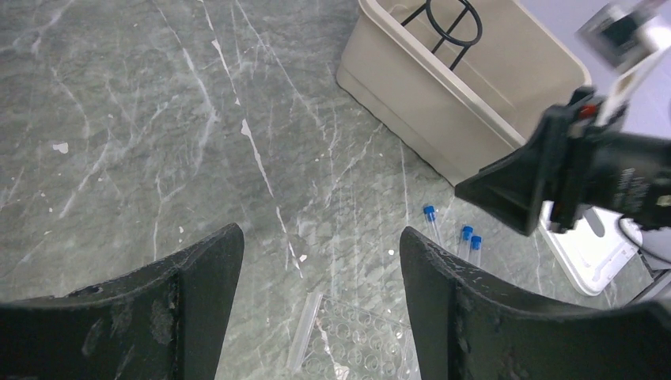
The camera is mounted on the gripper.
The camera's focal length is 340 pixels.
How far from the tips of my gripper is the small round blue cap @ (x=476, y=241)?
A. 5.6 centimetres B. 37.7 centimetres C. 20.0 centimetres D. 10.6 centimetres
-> B. 37.7 centimetres
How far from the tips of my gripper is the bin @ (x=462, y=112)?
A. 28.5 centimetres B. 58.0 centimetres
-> A. 28.5 centimetres
